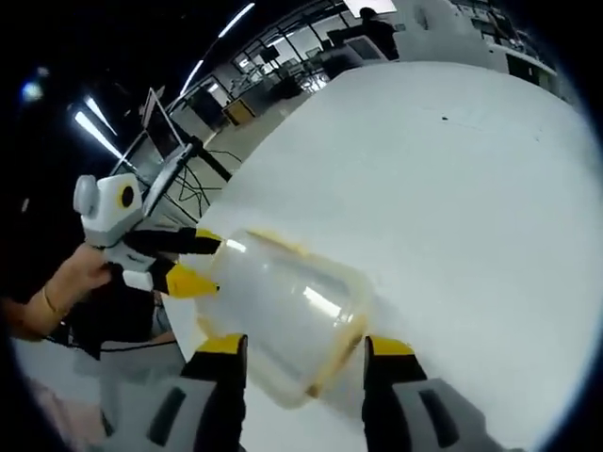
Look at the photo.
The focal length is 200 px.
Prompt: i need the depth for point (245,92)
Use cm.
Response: About 339 cm from the camera.

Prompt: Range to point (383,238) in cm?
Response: Its depth is about 21 cm.

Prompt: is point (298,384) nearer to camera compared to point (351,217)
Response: Yes

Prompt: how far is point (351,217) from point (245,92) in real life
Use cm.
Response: Roughly 475 cm in a straight line.

